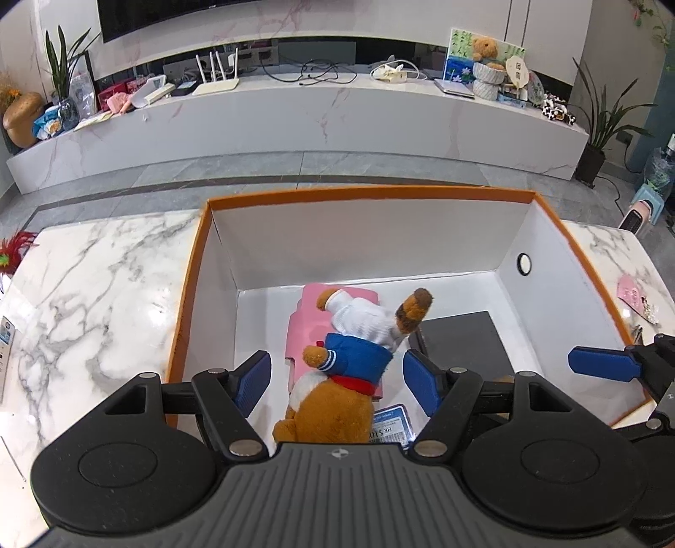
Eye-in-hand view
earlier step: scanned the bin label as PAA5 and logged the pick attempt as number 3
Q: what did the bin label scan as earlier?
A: the bin label scanned as PAA5.
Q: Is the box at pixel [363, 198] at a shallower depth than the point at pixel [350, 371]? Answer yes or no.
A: no
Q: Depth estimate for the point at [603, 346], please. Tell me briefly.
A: 16.5 cm from the camera.
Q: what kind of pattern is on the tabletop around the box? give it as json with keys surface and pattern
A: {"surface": "tabletop", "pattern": "white marble with grey veins"}
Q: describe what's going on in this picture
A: a robot gripper with blue-padded fingers is over an open box holding a stuffed toy and a few other items, on a marble-look table in a room with a long white console and plants.
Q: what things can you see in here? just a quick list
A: open box, stuffed toy, pink object, dark flat object, potted plants, router, gripper
